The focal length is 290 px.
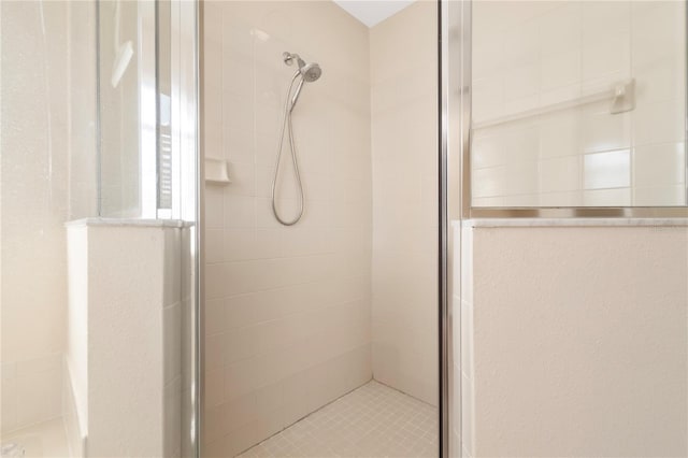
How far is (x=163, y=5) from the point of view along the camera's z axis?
2.74 ft

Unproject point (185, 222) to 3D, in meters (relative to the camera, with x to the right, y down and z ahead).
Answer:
(-0.42, -0.02, 0.78)

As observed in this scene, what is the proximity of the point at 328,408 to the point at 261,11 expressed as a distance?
185cm

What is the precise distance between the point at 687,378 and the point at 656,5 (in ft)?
3.36

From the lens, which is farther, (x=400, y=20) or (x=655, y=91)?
(x=400, y=20)

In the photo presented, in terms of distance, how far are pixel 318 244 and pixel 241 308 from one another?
48 centimetres

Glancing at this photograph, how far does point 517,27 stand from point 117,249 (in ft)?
4.81

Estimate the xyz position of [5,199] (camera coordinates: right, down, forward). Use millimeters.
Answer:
(-971, -85, 839)

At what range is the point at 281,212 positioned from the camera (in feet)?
4.31

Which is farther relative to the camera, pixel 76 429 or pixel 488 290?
pixel 76 429

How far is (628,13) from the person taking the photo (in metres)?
0.90

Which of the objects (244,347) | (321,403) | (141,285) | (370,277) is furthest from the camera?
(370,277)

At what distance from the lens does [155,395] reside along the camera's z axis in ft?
2.15

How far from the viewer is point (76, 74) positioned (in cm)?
94

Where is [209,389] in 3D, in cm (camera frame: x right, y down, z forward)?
(-50, 60, 109)

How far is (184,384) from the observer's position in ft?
2.46

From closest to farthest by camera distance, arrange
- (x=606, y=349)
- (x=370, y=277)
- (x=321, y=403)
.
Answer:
1. (x=606, y=349)
2. (x=321, y=403)
3. (x=370, y=277)

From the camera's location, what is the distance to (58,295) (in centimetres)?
91

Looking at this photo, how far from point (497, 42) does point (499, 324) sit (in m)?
1.04

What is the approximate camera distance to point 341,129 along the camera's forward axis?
1581mm

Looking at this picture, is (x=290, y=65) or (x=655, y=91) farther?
(x=290, y=65)

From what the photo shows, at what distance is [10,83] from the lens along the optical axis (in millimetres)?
846

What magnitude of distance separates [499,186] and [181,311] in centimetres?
90
